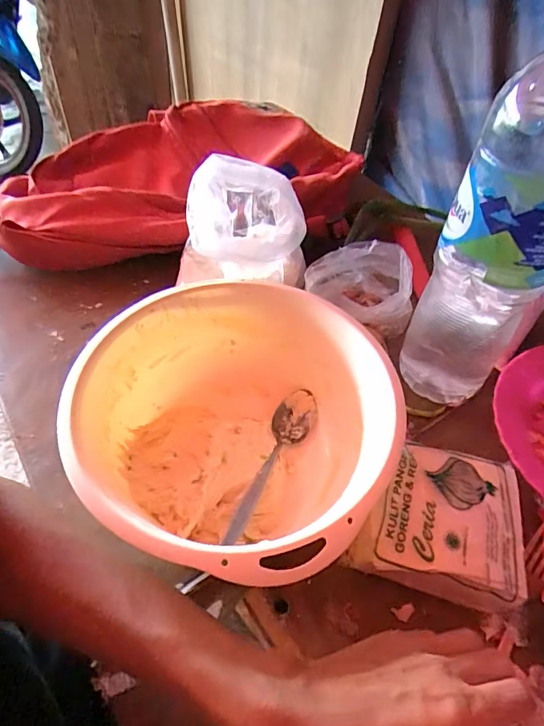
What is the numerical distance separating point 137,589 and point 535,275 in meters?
0.34

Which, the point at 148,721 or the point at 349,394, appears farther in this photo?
the point at 349,394

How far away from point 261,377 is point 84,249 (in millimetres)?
267

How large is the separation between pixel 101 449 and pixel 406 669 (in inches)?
9.87

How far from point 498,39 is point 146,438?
94.4 centimetres

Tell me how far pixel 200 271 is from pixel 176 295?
13.0 cm

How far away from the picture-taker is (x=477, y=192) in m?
0.32

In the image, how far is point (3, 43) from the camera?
188.9 centimetres

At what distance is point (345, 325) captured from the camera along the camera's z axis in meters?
0.40

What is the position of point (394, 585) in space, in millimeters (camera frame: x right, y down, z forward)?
(92, 168, 345)

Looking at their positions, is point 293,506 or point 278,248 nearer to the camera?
point 293,506

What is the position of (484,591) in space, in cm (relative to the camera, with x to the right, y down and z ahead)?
(14.8, 16.0, 31.9)

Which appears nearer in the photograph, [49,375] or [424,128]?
[49,375]

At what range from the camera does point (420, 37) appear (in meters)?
0.83

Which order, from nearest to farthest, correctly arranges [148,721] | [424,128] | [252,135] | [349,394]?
[148,721] → [349,394] → [252,135] → [424,128]

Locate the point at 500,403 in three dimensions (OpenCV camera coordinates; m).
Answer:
(0.217, 0.039, 0.434)

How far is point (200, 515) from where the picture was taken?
0.36 metres

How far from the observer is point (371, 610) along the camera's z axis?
337 mm

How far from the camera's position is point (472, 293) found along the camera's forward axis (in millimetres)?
369

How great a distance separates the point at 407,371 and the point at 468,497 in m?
0.17

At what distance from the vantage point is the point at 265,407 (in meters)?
0.46

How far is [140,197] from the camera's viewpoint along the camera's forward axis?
0.56 metres

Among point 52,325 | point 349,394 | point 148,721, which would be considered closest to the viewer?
point 148,721
